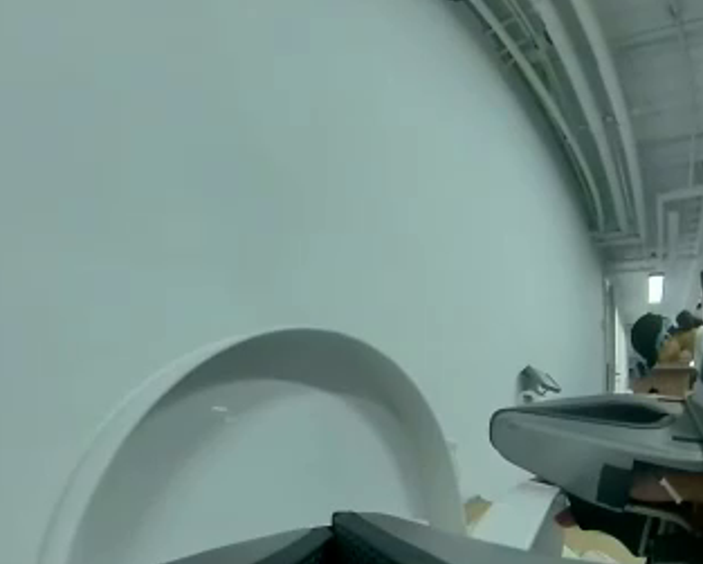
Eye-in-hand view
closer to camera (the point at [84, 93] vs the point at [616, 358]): the point at [84, 93]
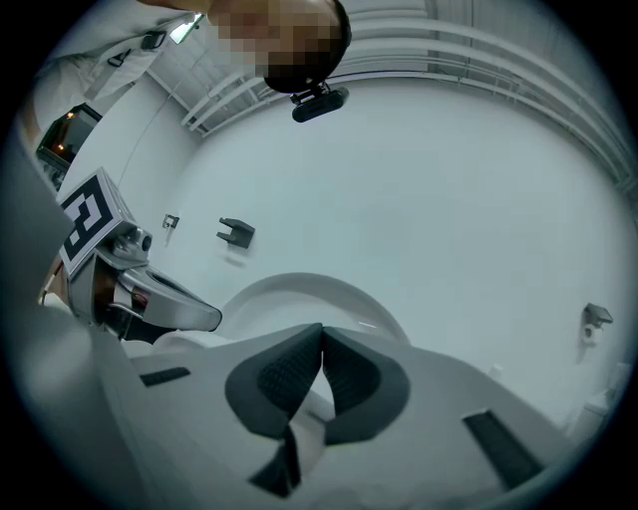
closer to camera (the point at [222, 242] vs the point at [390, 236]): the point at [390, 236]
